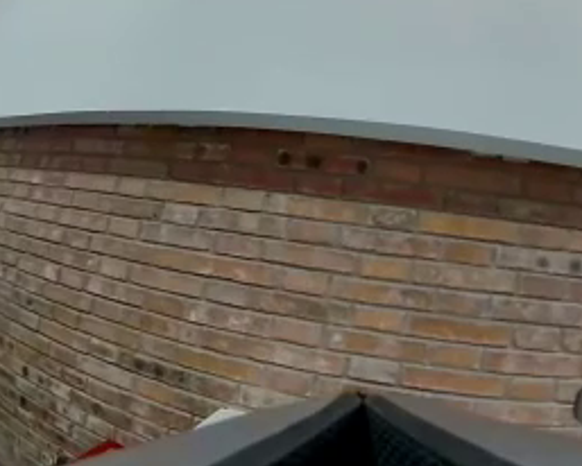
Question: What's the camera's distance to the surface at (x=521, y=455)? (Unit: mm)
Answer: 59 mm

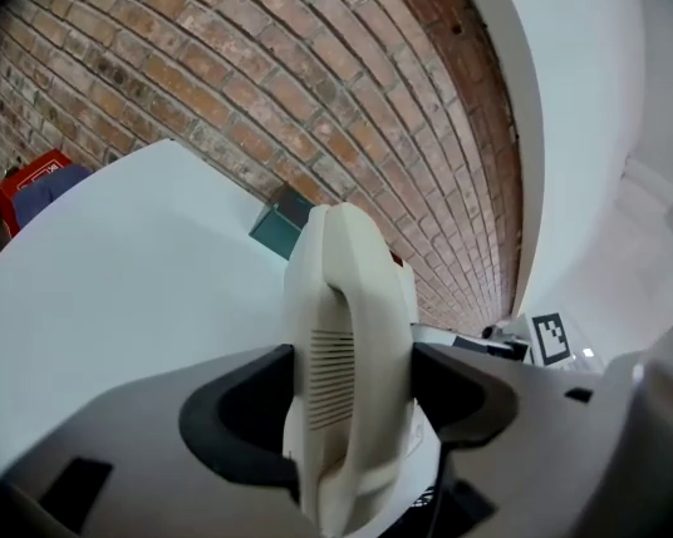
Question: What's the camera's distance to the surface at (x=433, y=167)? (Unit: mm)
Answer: 439 mm

